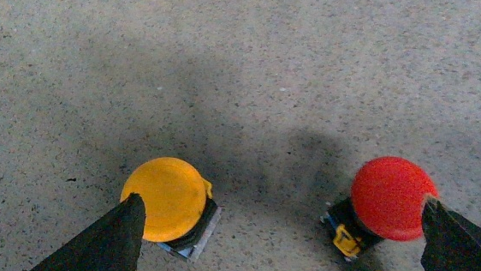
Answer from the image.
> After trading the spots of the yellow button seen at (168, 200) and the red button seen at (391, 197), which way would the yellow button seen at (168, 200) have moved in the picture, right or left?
right
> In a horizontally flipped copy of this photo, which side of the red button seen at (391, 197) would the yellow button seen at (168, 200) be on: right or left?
right
